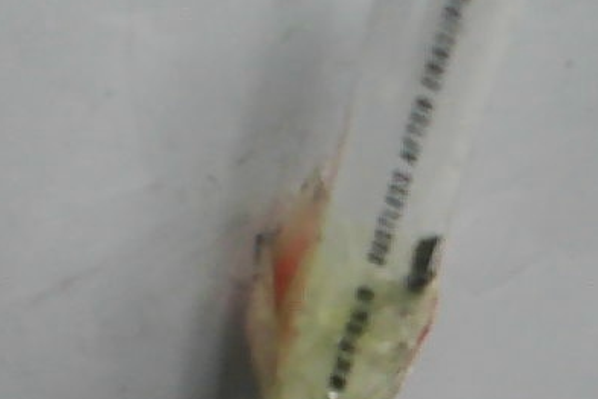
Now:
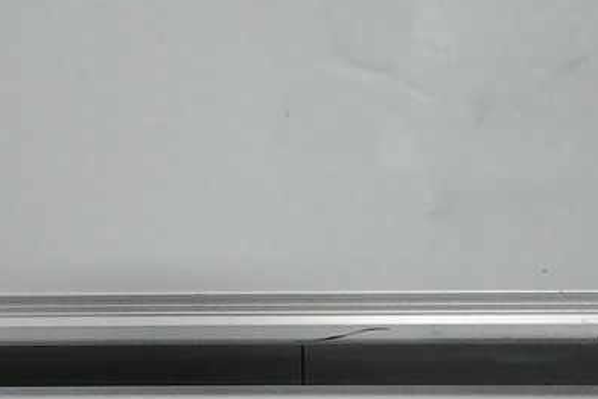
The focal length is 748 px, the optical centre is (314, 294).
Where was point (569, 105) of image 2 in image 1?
out of view
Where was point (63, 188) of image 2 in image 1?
out of view
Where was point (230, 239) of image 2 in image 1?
out of view
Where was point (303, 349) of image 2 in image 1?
out of view
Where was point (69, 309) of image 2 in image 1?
out of view
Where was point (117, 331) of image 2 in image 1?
out of view
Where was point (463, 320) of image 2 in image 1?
out of view
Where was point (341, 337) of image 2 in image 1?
out of view
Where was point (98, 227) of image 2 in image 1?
out of view
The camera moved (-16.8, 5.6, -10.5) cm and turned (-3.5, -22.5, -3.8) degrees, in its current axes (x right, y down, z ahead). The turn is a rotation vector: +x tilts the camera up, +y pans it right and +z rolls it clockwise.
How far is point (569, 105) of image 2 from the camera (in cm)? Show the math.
In image 1: out of view, so can't triangulate
Depth by eye ≈ 20.8 cm
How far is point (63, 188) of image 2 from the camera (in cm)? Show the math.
In image 1: out of view, so can't triangulate
Depth by eye ≈ 22.4 cm
